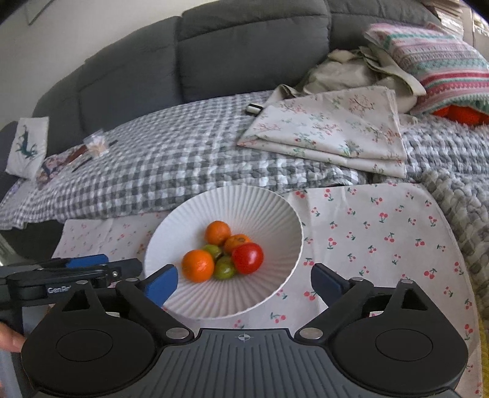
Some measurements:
As seen in the photo, which lies farther from the camera: the cherry-print cloth seen at (384, 234) or the floral cloth seen at (352, 127)? Answer in a sentence.
In terms of distance to the camera, between the cherry-print cloth seen at (384, 234) and the floral cloth seen at (352, 127) the larger belongs to the floral cloth.

Tell me the distance between the camera and the white ribbed plate. Answer in a sentence.
Seen from the camera, the white ribbed plate lies at a depth of 33.2 cm.

In the real world, how wide is the red tomato? Answer in a sentence.
The breadth of the red tomato is about 3.6 cm.

